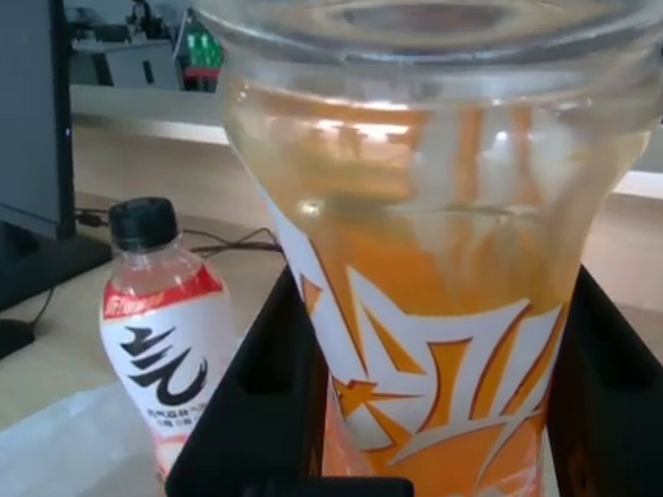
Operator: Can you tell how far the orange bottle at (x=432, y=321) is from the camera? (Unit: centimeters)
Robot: around 7.2 centimeters
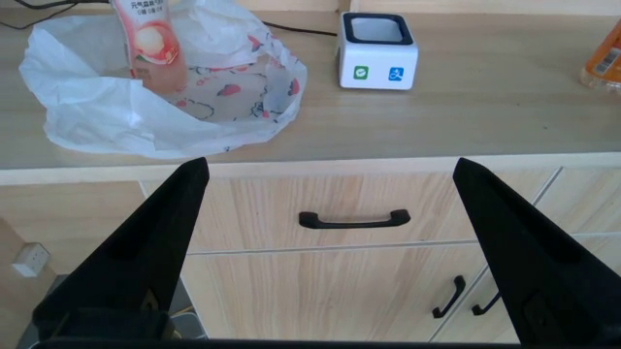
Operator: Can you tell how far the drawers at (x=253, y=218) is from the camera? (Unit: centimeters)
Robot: around 36.8 centimeters
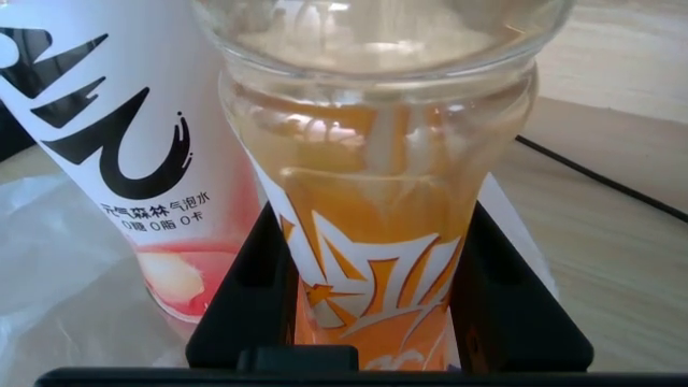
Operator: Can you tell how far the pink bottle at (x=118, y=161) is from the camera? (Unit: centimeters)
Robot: around 8.9 centimeters
